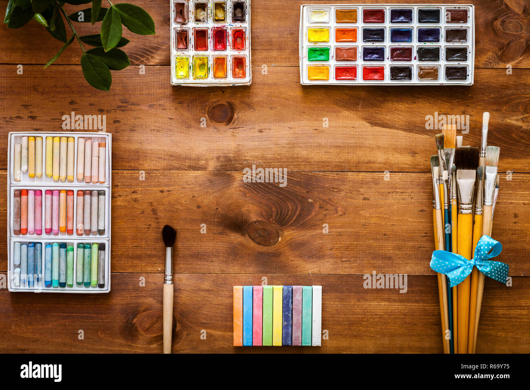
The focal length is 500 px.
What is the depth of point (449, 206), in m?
0.579
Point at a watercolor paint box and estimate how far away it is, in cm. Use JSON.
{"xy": [387, 43], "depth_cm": 58.3}
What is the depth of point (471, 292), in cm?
58.1
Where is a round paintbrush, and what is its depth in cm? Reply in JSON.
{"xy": [168, 286], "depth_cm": 59.1}
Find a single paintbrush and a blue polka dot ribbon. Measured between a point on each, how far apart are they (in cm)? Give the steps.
Single paintbrush: pixel (464, 230), depth ~ 57.0 cm
Blue polka dot ribbon: pixel (466, 265), depth ~ 56.3 cm
Gap across the image ~ 3.9 cm
Depth gap = 57.0 - 56.3 = 0.7 cm
Distance = sqrt(gap across the image**2 + depth gap**2) = sqrt(3.9**2 + 0.7**2) = 4.0 cm
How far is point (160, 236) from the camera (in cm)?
60.4
